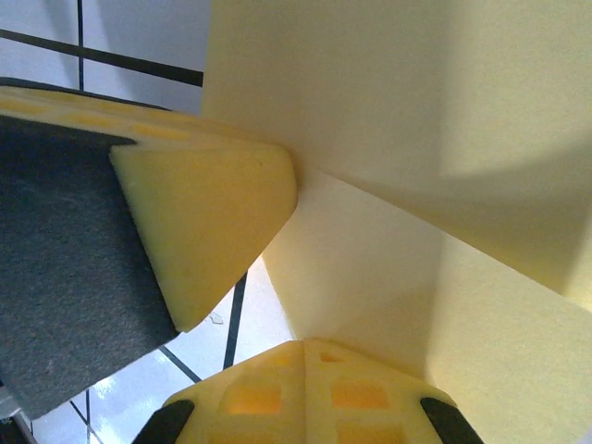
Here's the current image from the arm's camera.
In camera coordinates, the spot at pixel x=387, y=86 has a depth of 0.070m.
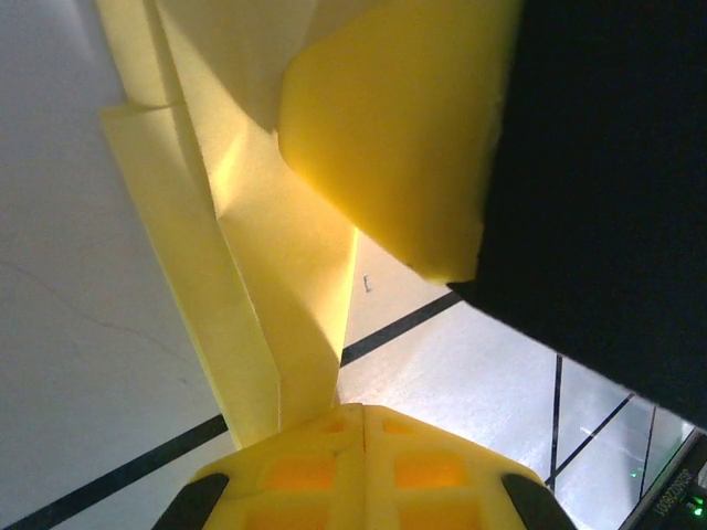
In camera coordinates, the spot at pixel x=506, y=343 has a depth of 0.126m.
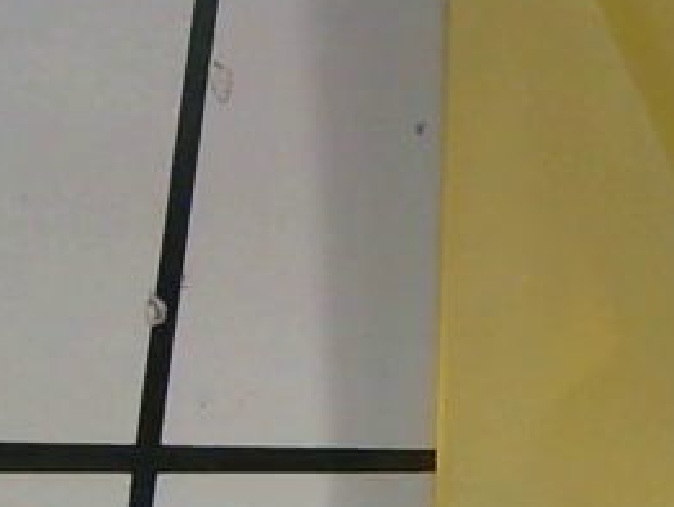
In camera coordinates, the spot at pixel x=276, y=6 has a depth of 0.158m.
